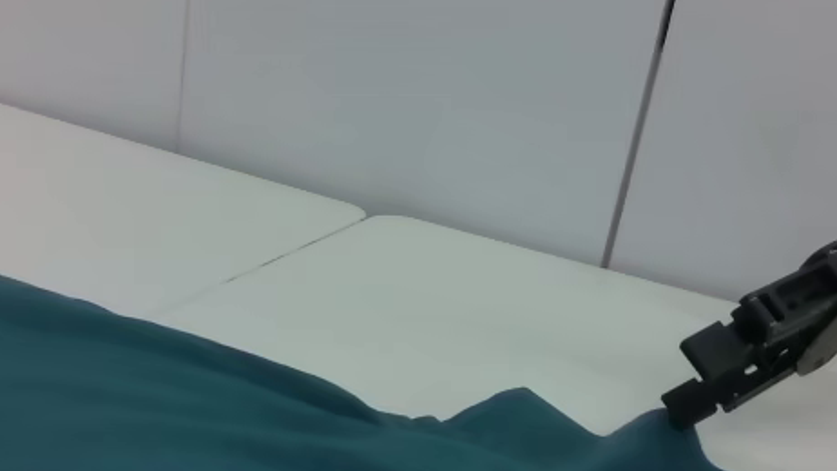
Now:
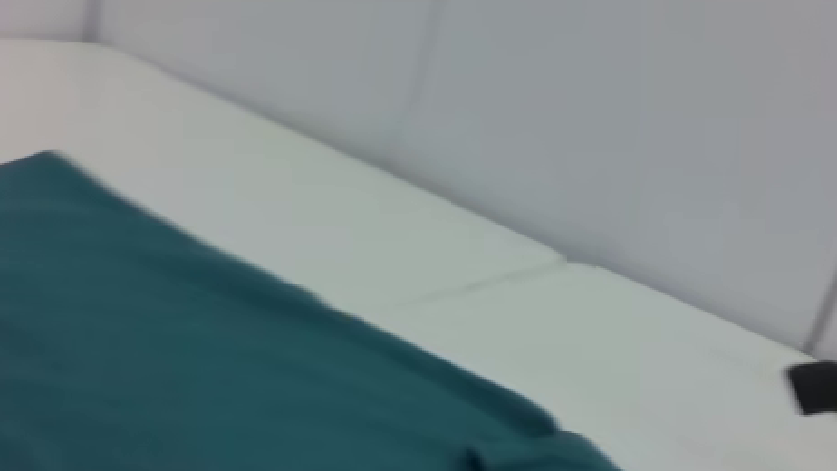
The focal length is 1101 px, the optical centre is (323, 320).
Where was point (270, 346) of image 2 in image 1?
[54, 371]
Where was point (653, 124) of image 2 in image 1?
[427, 67]
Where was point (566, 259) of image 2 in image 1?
[365, 214]
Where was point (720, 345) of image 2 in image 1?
[524, 277]
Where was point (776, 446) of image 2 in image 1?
[583, 372]
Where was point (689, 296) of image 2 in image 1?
[491, 232]
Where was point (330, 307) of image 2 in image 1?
[118, 314]
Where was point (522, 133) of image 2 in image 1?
[304, 94]
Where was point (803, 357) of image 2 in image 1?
[607, 274]
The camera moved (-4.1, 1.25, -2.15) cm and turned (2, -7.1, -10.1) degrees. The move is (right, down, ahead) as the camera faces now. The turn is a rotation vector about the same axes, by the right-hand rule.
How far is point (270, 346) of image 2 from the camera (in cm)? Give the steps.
In image 1: (54, 371)
Lens distortion: small
With the camera's turn undone = (54, 371) rotated by (-2, 7.1, 10.1) degrees = (186, 373)
Disparity in x = 186 − 270 = -84 px
Pixels from centre = 186 − 323 = -137 px
Depth = (focal length × move right − pixels from centre × move ahead) ÷ disparity = (1101 × (-4.1) − (-137) × (-2.15)) ÷ (-84) = (-4514.1 − 294.55) ÷ (-84) = -4808.65 ÷ (-84) = 57.2 cm
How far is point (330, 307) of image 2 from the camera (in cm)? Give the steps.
In image 1: (118, 314)
Lens distortion: small
With the camera's turn undone = (118, 314) rotated by (-2, 7.1, 10.1) degrees = (257, 329)
Disparity in x = 257 − 330 = -73 px
Pixels from centre = 257 − 323 = -66 px
Depth = (focal length × move right − pixels from centre × move ahead) ÷ disparity = (1101 × (-4.1) − (-66) × (-2.15)) ÷ (-73) = (-4514.1 − 141.9) ÷ (-73) = -4656 ÷ (-73) = 63.8 cm
